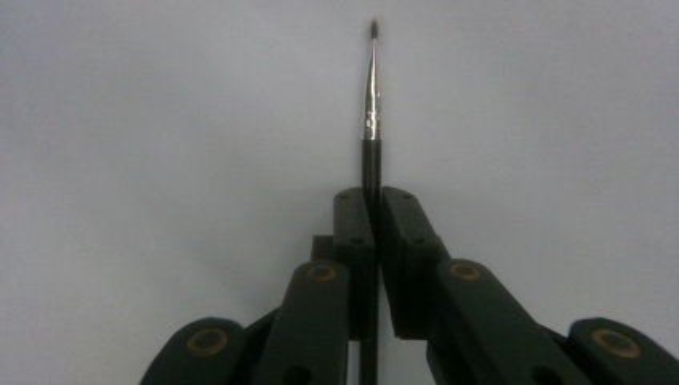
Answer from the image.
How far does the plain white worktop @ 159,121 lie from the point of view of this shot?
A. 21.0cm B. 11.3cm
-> B.
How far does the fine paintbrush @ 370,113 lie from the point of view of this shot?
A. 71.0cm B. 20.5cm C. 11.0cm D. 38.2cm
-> C.
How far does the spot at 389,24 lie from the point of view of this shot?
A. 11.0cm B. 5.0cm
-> A.
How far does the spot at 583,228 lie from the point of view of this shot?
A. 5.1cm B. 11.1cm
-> B.
